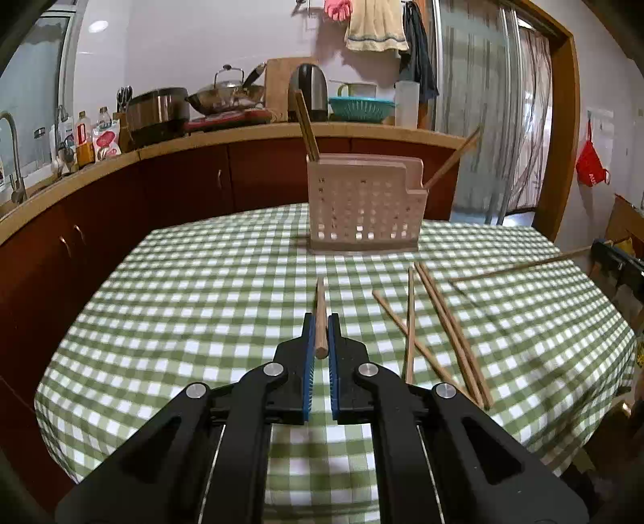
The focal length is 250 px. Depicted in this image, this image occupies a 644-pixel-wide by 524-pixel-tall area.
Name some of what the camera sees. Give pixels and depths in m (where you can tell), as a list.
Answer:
- wooden chopstick (320, 306)
- perforated holder (364, 210): 0.349 m

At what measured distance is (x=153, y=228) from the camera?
79.0cm

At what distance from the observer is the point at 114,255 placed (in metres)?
0.57

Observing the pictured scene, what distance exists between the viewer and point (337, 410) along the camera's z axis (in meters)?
0.07

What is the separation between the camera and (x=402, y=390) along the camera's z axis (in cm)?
6.8

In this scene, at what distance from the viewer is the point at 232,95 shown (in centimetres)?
70.9

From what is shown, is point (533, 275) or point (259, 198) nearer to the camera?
point (533, 275)

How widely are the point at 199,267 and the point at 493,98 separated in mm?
1972

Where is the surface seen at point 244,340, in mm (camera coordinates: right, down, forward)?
(-81, 85, 243)

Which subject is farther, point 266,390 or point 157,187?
point 157,187

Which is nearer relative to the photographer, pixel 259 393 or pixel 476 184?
pixel 259 393

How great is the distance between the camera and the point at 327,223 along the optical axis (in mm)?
361

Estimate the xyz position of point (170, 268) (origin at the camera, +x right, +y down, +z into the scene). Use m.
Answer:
(-0.250, 0.013, 0.355)

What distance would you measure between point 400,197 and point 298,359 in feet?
1.02

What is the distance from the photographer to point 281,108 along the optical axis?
101.4 cm

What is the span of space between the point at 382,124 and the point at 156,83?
127.2cm

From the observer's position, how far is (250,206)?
76.3 centimetres

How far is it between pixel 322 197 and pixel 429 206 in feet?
1.87
